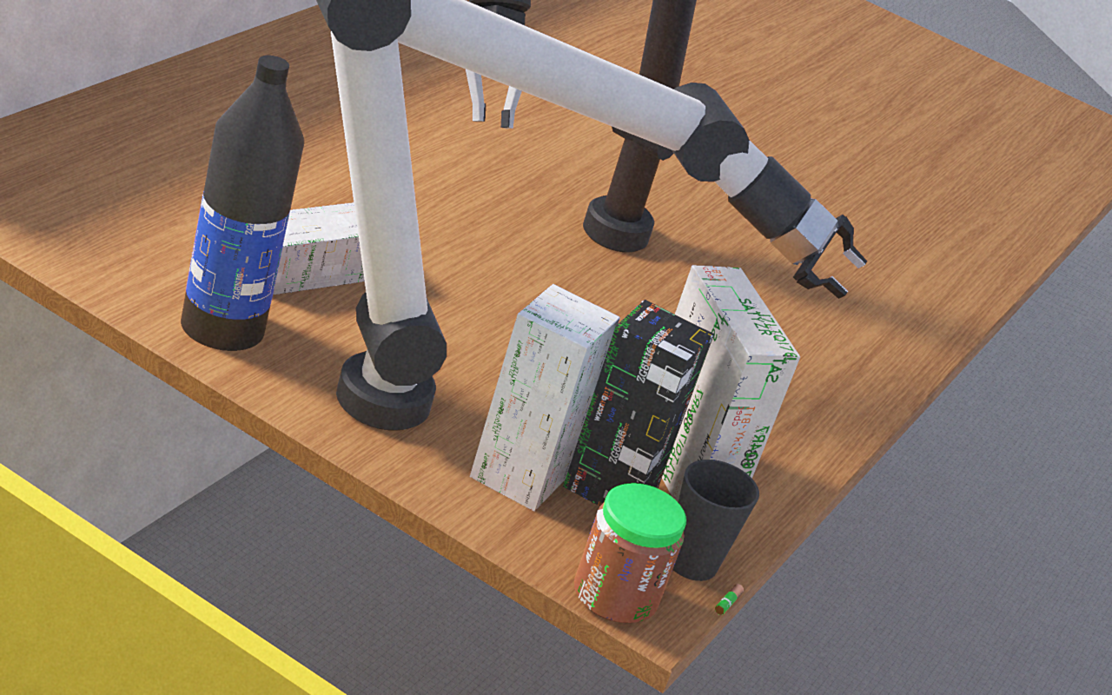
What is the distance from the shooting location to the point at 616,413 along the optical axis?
1846mm

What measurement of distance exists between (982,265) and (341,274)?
0.932 metres

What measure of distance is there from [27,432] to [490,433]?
99.4cm

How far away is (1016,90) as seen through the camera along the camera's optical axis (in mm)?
3118

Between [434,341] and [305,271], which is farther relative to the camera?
[305,271]

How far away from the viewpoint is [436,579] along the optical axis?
309.9 centimetres

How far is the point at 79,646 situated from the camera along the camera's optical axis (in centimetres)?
157.1

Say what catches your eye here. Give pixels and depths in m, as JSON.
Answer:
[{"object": "cup", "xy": [712, 515], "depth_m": 1.788}]

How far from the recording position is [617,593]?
1.737 meters

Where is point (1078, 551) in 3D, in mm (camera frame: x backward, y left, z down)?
(-3644, -1002, 391)

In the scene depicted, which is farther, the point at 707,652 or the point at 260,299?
the point at 707,652

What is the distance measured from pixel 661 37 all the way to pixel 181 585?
0.957 metres

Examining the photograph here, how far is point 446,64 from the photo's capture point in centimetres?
264.8

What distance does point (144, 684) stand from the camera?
154.4 centimetres

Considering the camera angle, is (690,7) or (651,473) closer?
(651,473)

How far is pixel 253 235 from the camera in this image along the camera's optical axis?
1.883m

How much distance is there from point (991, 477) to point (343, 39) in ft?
8.005

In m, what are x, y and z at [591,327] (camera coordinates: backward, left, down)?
(-1.792, -0.033, -0.018)
